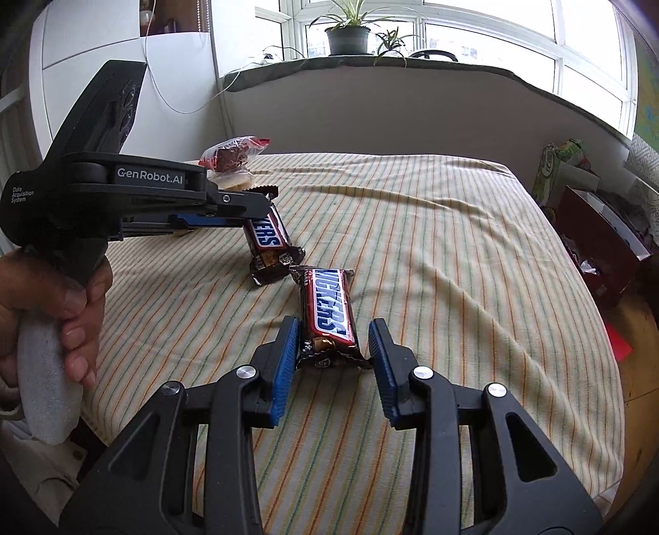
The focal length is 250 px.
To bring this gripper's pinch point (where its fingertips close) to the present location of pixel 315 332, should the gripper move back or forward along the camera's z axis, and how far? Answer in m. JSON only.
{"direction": "back", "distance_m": 0.020}

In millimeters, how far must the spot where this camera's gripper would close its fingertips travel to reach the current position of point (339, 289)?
22

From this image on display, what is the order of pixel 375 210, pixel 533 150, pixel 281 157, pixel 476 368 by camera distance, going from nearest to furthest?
pixel 476 368, pixel 375 210, pixel 281 157, pixel 533 150

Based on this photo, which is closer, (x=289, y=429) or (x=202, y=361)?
(x=289, y=429)

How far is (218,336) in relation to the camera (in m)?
0.138

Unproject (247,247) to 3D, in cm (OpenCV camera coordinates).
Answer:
(-6.9, -1.0, 20.2)

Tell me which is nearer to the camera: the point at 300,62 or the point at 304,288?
the point at 304,288

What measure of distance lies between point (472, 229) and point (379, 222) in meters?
0.086

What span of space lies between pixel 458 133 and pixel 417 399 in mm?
767

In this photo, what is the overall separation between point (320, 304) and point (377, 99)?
70.6 centimetres

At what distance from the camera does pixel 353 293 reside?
0.158 metres

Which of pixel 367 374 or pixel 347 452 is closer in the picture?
pixel 347 452

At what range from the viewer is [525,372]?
3.77 inches

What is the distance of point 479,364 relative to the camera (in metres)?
0.111

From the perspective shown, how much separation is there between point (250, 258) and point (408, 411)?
0.526 ft

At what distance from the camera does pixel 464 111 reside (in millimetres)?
562

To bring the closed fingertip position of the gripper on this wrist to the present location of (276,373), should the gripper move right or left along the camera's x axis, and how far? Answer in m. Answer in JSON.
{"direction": "left", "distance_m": 0.019}

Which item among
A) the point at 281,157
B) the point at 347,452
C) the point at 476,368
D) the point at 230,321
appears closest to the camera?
the point at 347,452

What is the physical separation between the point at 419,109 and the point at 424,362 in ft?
2.341

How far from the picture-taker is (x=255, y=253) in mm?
174

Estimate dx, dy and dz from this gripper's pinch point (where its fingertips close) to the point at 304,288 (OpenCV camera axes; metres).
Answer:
(-0.015, -0.021, 0.005)

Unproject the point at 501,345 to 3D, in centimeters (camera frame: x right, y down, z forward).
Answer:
(9.4, 4.7, 11.1)

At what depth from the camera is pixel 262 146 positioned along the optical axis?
0.258 meters

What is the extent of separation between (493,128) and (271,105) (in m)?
0.703

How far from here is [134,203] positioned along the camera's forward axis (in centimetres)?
9.6

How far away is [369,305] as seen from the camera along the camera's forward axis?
5.90 inches

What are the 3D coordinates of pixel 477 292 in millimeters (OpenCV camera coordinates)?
(95, 21, 145)
